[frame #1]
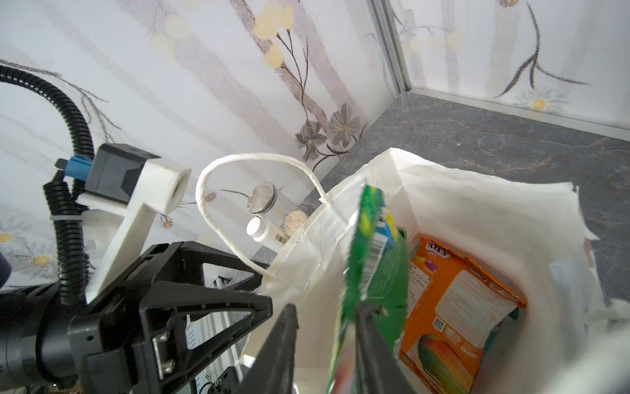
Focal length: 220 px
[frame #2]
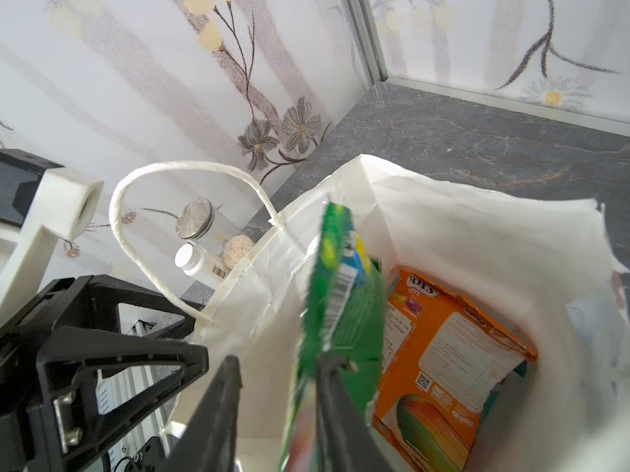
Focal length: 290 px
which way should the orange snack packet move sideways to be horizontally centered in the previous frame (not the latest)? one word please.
Left.
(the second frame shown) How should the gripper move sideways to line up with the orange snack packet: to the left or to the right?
Right.
